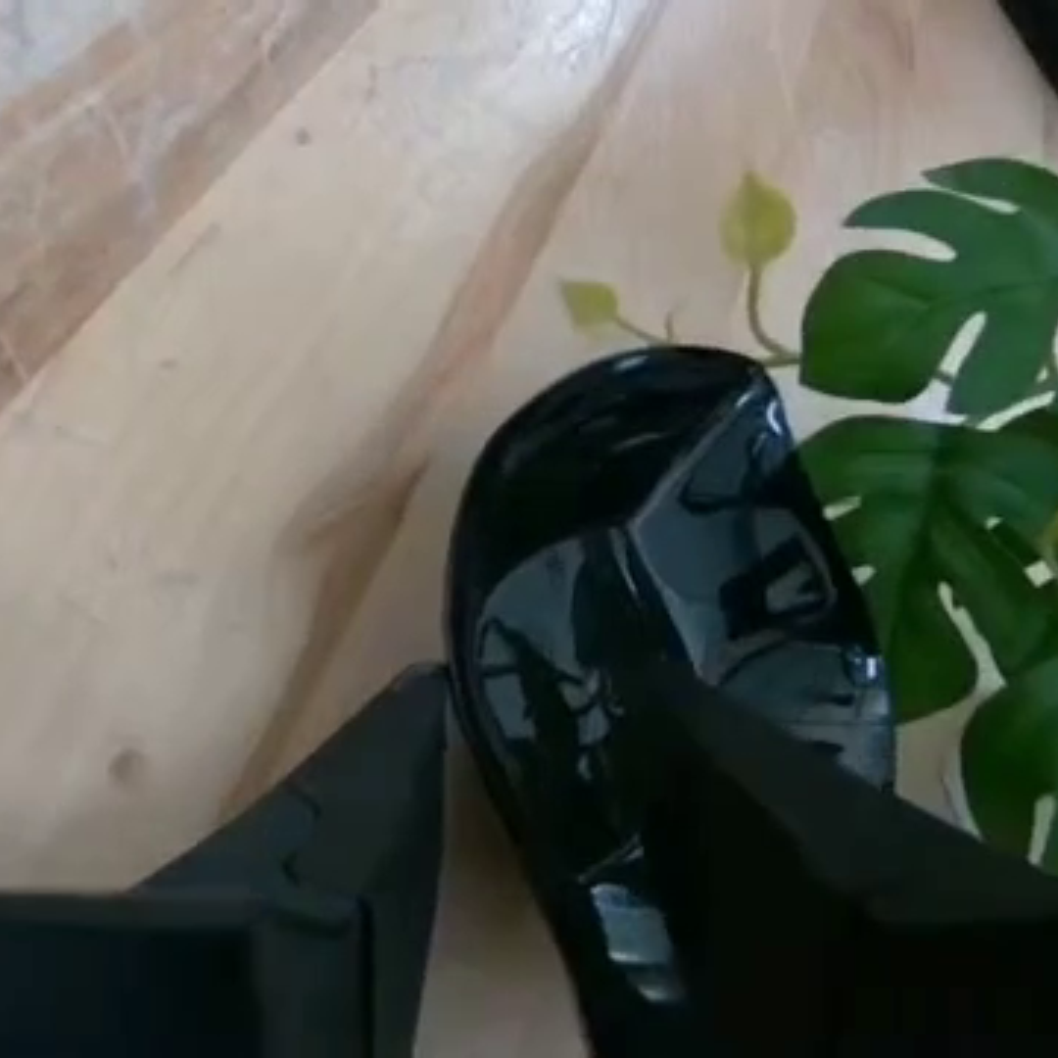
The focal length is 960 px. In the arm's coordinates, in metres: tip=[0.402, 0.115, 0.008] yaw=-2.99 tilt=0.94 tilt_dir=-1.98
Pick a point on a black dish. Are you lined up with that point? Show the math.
Black dish: pixel (671, 615)
Where the gripper would land if lowered vertically: (529, 695)
Error right in the picture ≈ 0.015 m
Error up in the picture ≈ 0.010 m
Picture right, in the arm's axes = (cos(yaw), sin(yaw)) = (cos(-2.99), sin(-2.99)) = (-0.989, -0.151)
Picture up, in the arm's axes = (-sin(yaw), cos(yaw)) = (0.151, -0.989)
Move = error right × picture right + error up × picture up = 0.015 × (-0.989, -0.151) + 0.010 × (0.151, -0.989) = (-0.013, -0.012) m
New position = tip + move = (0.402, 0.115) + (-0.013, -0.012) = (0.389, 0.103) m
Distance to move = √((-0.013)² + (-0.012)²) = 0.018 m
Lined up (within 0.02 m)? 0.018 < 0.02, so yes
